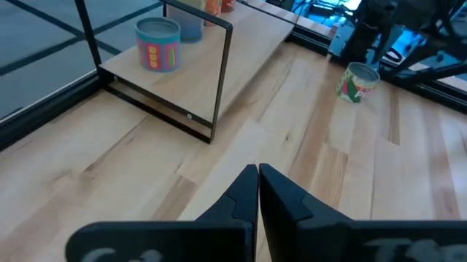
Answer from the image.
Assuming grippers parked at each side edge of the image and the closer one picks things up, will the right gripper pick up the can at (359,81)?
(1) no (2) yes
2
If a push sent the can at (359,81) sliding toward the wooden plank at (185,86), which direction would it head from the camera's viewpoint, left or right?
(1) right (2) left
2
